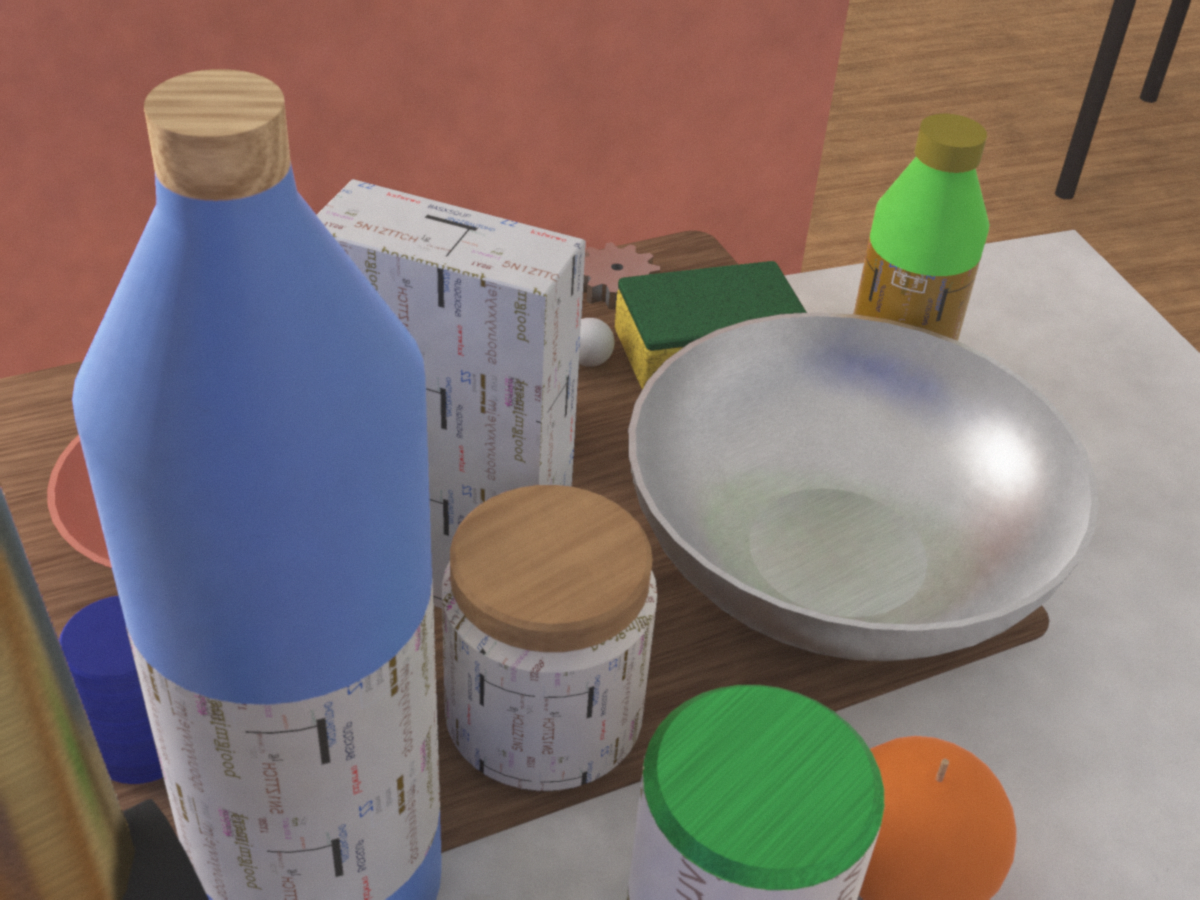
What's the distance from my viewpoint to the bottle at (929, 232)?
approx. 0.661 meters
Estimate the distance from the camera to the jar at (547, 636).
approx. 0.495 meters
The gear at (612, 270) — depth?
approx. 0.798 meters
Using depth, how far is the bottle at (929, 232) from the jar at (547, 636)?
approx. 0.287 meters
The bowl at (860, 484) or the point at (801, 873): which one is farther away from the camera?
the bowl at (860, 484)
I wonder if the point at (950, 173) is further away from the camera than the point at (169, 460). Answer yes or no.
yes
Is it the point at (775, 464) or the point at (566, 827) that's closer to the camera?
the point at (566, 827)
